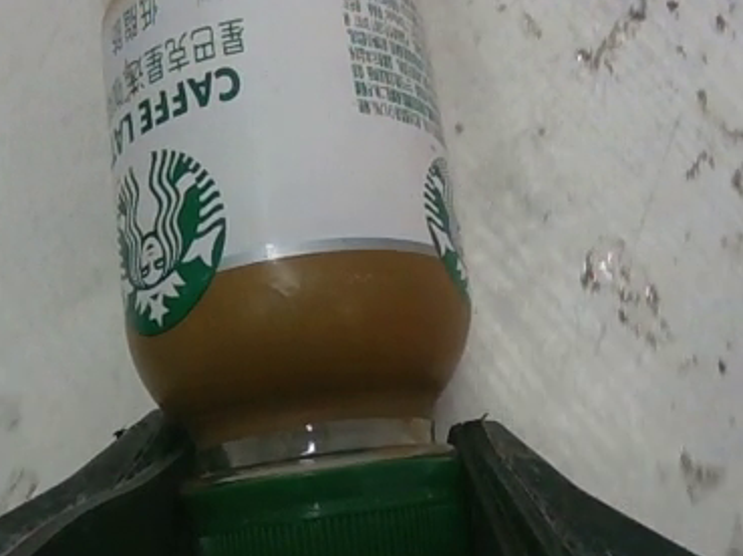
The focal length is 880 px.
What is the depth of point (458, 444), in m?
0.133
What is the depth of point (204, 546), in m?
0.113
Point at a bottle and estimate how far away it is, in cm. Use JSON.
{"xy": [296, 309], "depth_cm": 11.0}
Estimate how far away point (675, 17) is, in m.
0.169
